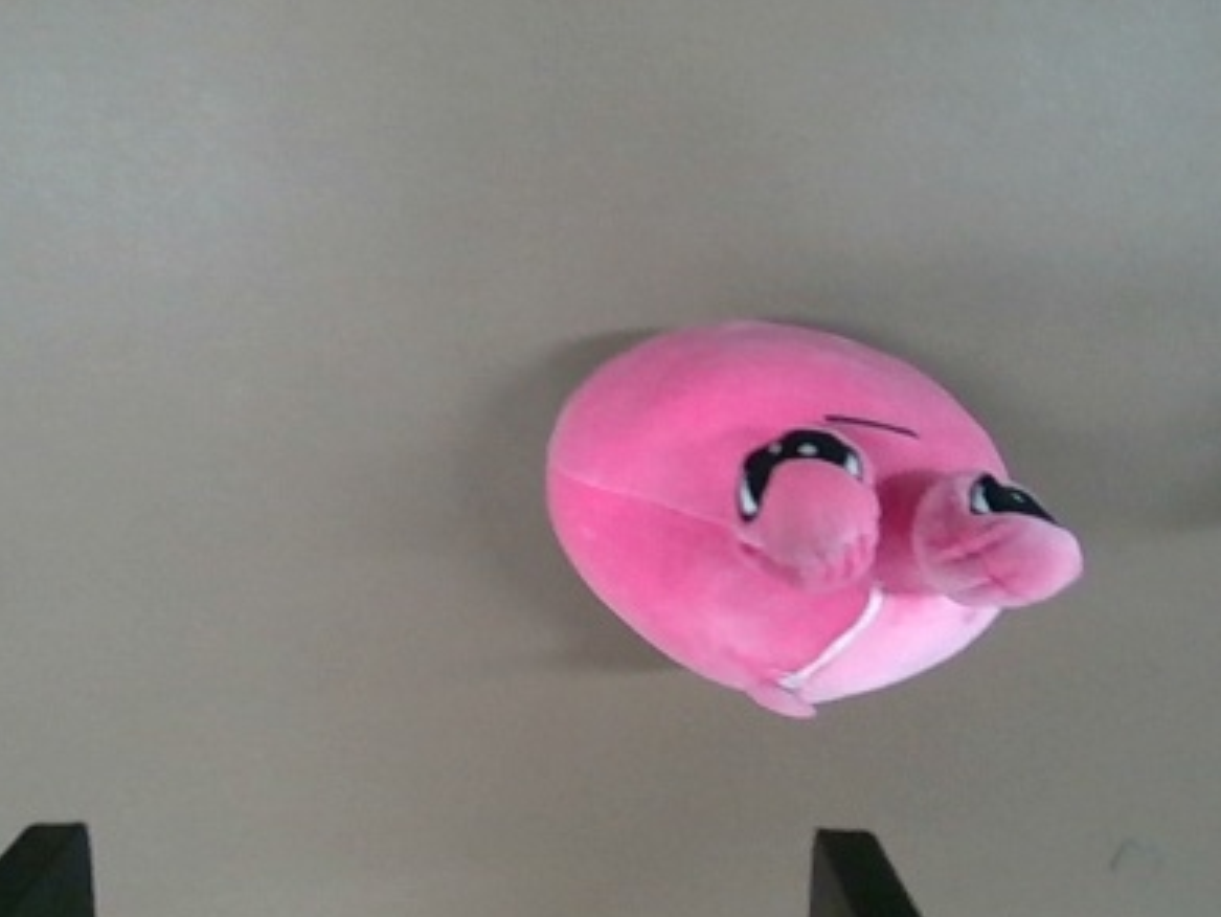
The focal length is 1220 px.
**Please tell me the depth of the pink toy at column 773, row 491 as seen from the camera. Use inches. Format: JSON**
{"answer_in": 15.2}

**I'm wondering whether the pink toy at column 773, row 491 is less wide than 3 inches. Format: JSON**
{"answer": false}

